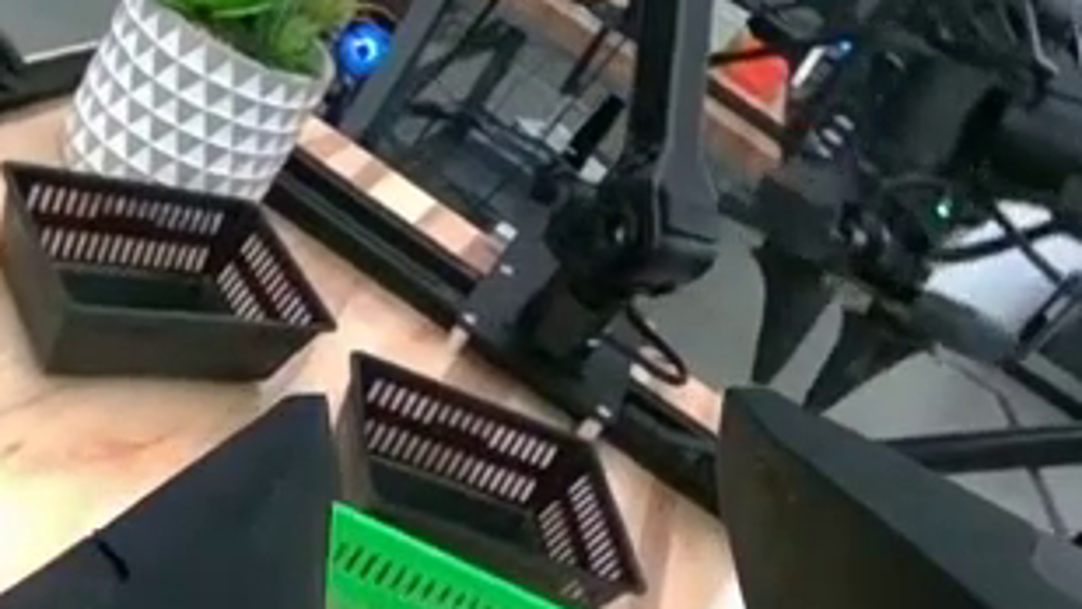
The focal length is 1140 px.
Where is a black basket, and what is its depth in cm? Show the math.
Location: (173, 239)
Endpoints: (0, 265), (314, 291)
Size in pixels = sqrt((314 - 0)**2 + (291 - 265)**2) = 315 px
Physical size ~ 16.1 cm
Depth = focal length * physical size / size in pixels = 1140 * 16.1 / 315 = 58.3 cm
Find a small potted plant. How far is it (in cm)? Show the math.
Location: (211, 64)
Endpoints: (116, 13), (321, 94)
Size in pixels = sqrt((321 - 116)**2 + (94 - 13)**2) = 220 px
Physical size ~ 12.6 cm
Depth = focal length * physical size / size in pixels = 1140 * 12.6 / 220 = 65.3 cm
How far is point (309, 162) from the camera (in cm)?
84.0
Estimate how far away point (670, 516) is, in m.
0.73
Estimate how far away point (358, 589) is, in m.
0.48
